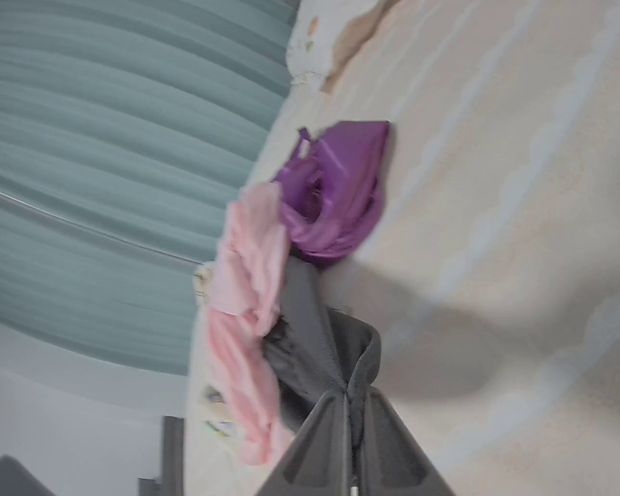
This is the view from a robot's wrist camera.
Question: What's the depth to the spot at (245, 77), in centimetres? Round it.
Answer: Maybe 118cm.

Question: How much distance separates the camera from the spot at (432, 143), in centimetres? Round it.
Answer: Somewhere near 17cm.

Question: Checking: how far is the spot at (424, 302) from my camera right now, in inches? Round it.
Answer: Its depth is about 5in.

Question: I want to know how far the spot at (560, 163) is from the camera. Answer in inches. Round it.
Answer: Close to 3in.

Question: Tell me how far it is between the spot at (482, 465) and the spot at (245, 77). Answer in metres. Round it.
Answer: Approximately 1.55m.

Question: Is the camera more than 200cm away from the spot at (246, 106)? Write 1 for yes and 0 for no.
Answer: 0

